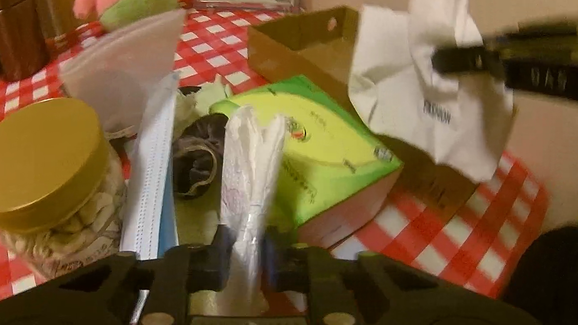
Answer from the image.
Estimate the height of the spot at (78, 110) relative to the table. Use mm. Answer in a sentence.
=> Measured up from the table, the spot at (78, 110) is at 129 mm.
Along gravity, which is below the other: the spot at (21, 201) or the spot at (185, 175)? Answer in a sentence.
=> Of the spot at (21, 201) and the spot at (185, 175), the spot at (185, 175) is lower.
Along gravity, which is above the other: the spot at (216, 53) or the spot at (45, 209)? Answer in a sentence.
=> The one that's higher is the spot at (45, 209).
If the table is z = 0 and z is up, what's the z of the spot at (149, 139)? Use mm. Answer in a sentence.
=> The spot at (149, 139) is 93 mm above the table.
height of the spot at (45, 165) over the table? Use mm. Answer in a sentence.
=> Measured up from the table, the spot at (45, 165) is at 129 mm.
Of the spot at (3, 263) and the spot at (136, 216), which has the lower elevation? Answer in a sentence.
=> Of the spot at (3, 263) and the spot at (136, 216), the spot at (3, 263) is lower.
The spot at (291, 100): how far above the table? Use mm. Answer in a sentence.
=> Measured up from the table, the spot at (291, 100) is at 82 mm.
